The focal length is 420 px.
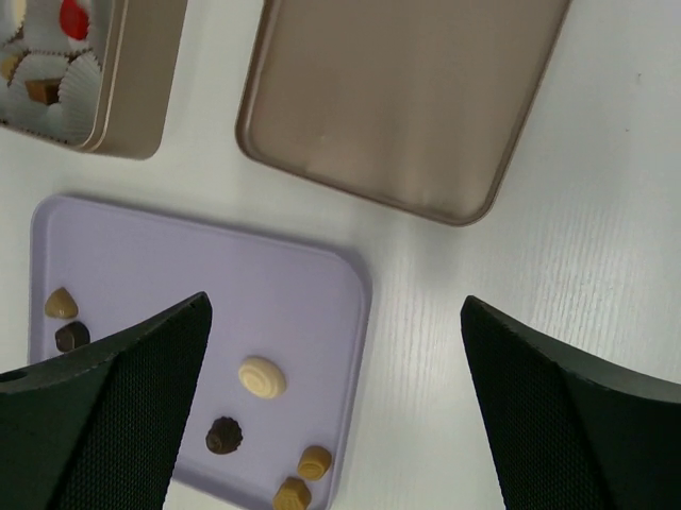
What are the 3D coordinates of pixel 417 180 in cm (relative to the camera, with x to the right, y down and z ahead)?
(5.0, -4.9, 27.4)

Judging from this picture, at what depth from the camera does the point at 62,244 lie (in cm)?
37.1

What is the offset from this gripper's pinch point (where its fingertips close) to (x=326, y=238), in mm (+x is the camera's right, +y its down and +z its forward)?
(-9, -29, 148)

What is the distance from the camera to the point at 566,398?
3.18 inches

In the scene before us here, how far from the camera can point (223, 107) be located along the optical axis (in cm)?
31.0

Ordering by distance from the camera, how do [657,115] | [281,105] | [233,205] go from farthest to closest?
[233,205], [281,105], [657,115]

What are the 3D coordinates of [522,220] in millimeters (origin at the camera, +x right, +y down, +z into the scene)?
(112, -21, 258)

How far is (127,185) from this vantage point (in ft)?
1.129

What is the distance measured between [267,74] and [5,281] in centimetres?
32.9

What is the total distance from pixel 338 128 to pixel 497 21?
0.381 ft

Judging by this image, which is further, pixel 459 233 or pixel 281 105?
pixel 281 105

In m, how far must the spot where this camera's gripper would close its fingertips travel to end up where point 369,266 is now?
0.143

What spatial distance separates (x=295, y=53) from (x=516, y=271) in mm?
210

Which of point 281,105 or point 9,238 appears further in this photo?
point 9,238

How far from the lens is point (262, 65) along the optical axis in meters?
0.297

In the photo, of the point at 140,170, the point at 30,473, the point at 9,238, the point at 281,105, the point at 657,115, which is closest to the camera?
the point at 30,473

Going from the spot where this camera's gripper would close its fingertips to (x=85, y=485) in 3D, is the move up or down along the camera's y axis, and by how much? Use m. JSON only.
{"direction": "down", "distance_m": 0.026}

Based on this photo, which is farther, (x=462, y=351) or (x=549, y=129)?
(x=462, y=351)

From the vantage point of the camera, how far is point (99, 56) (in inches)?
11.76

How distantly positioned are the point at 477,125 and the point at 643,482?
0.231m

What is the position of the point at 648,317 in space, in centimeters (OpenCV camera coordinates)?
(18.1, 3.7, 24.3)

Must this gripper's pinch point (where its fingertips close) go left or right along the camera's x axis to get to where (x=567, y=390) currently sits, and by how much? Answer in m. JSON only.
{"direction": "right", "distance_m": 0.047}

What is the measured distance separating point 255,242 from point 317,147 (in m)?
0.084

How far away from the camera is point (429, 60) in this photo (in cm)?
26.4

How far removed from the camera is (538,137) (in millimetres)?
250

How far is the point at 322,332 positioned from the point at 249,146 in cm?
14.7

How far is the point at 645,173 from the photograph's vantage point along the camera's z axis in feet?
0.775
